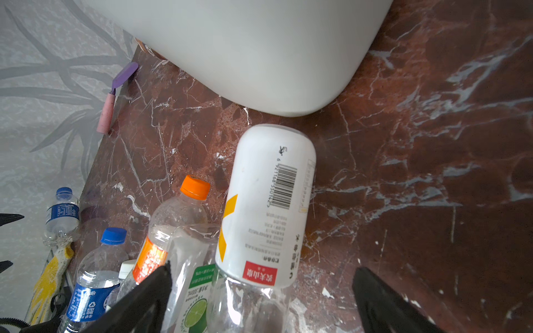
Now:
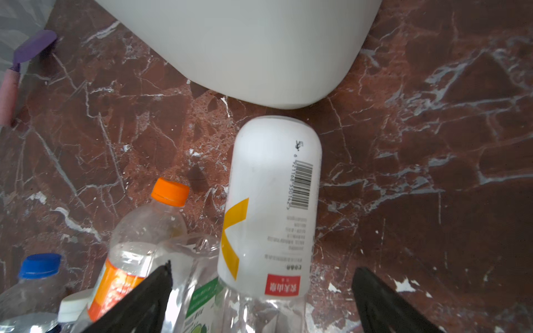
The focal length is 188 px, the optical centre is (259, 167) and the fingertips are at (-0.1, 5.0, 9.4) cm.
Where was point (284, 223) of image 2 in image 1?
[264, 218]
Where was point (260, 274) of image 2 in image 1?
[240, 260]
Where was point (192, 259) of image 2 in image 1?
[201, 243]
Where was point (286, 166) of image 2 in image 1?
[269, 169]
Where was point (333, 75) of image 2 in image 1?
[331, 82]
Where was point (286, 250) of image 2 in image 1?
[264, 243]
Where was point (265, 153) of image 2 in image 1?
[252, 157]
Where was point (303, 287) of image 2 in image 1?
[280, 280]
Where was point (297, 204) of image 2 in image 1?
[278, 203]
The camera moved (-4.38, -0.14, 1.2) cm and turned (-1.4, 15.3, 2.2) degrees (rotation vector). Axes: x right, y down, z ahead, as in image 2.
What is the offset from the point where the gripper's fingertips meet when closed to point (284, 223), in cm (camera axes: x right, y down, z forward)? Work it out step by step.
Match in image 1: (264, 218)
Lens distortion: small
Without the rotation = (264, 218) rotated by (1.4, -15.3, -2.2) degrees = (215, 215)
Disparity in x = 215 - 284 = -69 px
Pixels from centre = 215 - 259 = -44 px
Depth = (focal length * move right - pixels from centre * move ahead) / disparity = (188 * (-4.38) - (-44) * 1.2) / (-69) = (-823.44 - (-52.8)) / (-69) = -770.64 / (-69) = 11.2 cm
Right of the camera ≈ 1.5 cm
Down from the camera ≈ 3.1 cm
Offset = (right, down, depth) - fingertips = (1.5, 3.1, 11.2) - (-0.1, 5.0, 9.4) = (1.6, -1.9, 1.8) cm
Between the fingers? no
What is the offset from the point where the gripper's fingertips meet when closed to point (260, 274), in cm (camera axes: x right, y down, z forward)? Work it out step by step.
Match in image 1: (240, 260)
Lens distortion: small
Without the rotation = (240, 260) rotated by (1.4, -15.3, -2.2) degrees = (191, 262)
Disparity in x = 191 - 260 = -69 px
Pixels from centre = 191 - 259 = -68 px
Depth = (focal length * move right - pixels from centre * move ahead) / disparity = (188 * (-4.38) - (-68) * 1.2) / (-69) = (-823.44 - (-81.6)) / (-69) = -741.84 / (-69) = 10.8 cm
Right of the camera ≈ 0.1 cm
Down from the camera ≈ 5.8 cm
Offset = (right, down, depth) - fingertips = (0.1, 5.8, 10.8) - (-0.1, 5.0, 9.4) = (0.2, 0.8, 1.4) cm
Between the fingers? maybe
